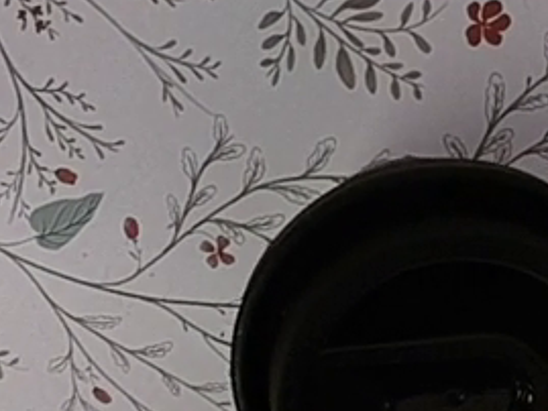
[INFO] greater camera distance (the spot at pixel (508, 108), the spot at pixel (104, 379)): the spot at pixel (104, 379)
[INFO] which nearer the spot at pixel (324, 332) vs the spot at pixel (398, 100): the spot at pixel (324, 332)
[INFO] the spot at pixel (186, 346) to the spot at pixel (394, 255) straight line: 15.6 cm
[INFO] the spot at pixel (186, 346) observed depth: 25.9 cm
[INFO] the spot at pixel (166, 397) farther than the spot at pixel (394, 255) by: 14.5 cm
